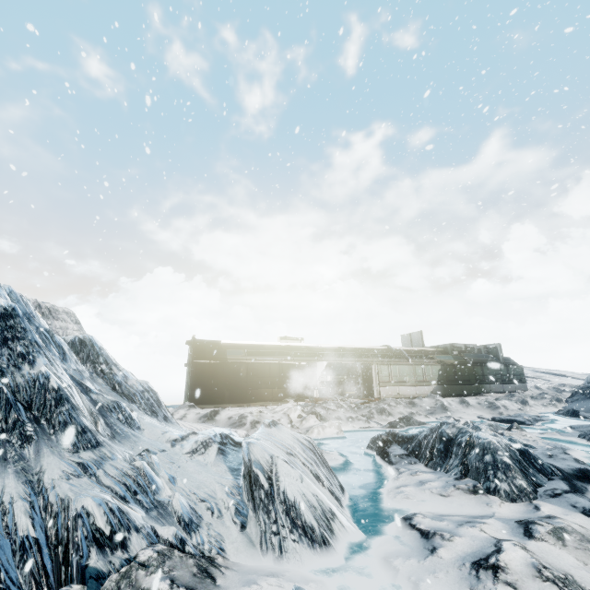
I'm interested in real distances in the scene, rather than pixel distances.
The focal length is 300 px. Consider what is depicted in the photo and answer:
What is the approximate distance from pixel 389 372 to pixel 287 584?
22.4m

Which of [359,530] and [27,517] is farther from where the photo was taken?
[359,530]

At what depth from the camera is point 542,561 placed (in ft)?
12.0

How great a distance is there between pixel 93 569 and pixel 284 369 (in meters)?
18.3

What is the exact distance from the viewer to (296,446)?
20.8 ft

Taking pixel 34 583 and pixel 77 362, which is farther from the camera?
pixel 77 362

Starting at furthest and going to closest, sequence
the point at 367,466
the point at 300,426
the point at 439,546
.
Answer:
the point at 300,426 → the point at 367,466 → the point at 439,546

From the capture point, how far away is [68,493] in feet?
12.7

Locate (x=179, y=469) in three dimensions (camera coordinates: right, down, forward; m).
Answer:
(-2.22, 3.36, 5.67)

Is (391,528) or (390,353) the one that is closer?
(391,528)

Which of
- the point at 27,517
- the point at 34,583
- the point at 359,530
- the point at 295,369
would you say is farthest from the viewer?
the point at 295,369

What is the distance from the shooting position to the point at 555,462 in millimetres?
7707

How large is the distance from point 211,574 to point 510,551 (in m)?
3.81

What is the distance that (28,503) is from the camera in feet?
12.1

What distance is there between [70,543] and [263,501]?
2516 mm

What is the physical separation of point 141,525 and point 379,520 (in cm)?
435

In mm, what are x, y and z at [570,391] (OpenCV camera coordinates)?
(26906, 9419, 28844)

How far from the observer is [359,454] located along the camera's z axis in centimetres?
1142

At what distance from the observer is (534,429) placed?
15.2 meters

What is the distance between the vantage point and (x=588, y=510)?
5.16 meters

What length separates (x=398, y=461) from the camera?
28.7 feet

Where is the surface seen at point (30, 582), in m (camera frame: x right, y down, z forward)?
(-2.85, 3.10, 3.19)

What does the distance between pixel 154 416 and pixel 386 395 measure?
19.8 meters
